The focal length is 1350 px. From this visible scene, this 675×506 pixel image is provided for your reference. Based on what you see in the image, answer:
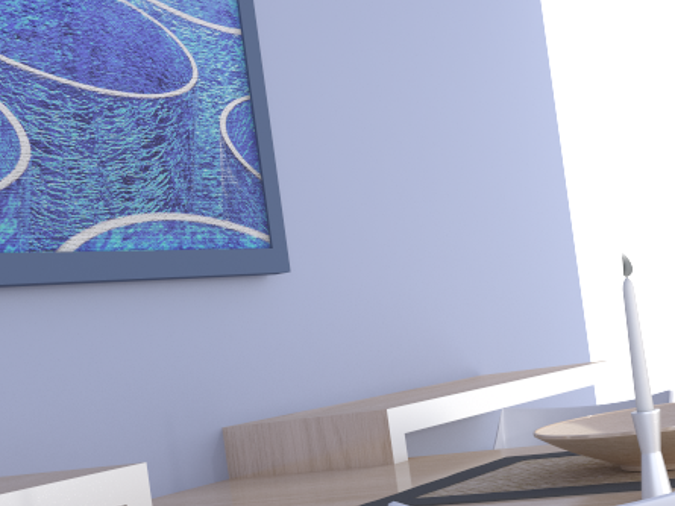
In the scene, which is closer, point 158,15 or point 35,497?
point 35,497

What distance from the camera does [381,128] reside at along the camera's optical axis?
4008mm

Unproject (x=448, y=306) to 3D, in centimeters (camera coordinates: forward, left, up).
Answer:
(418, -34, -17)

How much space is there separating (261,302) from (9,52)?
37.0 inches

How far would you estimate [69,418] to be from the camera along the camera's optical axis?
282 centimetres

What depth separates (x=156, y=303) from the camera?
10.2ft

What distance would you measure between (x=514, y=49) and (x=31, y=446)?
2.70 meters

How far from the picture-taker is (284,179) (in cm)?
357

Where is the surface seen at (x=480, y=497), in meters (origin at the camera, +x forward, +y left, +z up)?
(2.10, -0.22, -0.39)

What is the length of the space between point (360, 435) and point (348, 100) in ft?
4.01

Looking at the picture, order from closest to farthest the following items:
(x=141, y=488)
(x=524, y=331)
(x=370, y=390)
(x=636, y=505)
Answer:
1. (x=636, y=505)
2. (x=141, y=488)
3. (x=370, y=390)
4. (x=524, y=331)

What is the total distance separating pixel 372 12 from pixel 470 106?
0.60 metres

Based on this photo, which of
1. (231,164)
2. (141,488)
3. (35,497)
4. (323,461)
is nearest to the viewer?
(35,497)

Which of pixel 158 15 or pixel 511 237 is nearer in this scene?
pixel 158 15

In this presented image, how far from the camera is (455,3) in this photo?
14.8ft

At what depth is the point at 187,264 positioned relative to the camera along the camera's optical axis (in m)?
3.09

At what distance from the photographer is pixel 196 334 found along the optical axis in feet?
10.5

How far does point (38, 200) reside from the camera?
2.76m

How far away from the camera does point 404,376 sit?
390 cm

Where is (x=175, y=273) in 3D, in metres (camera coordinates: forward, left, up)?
(3.05, 0.35, -0.05)

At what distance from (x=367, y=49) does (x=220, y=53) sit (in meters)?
0.80

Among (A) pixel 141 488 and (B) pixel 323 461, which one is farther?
(B) pixel 323 461

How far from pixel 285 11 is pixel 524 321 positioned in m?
1.48
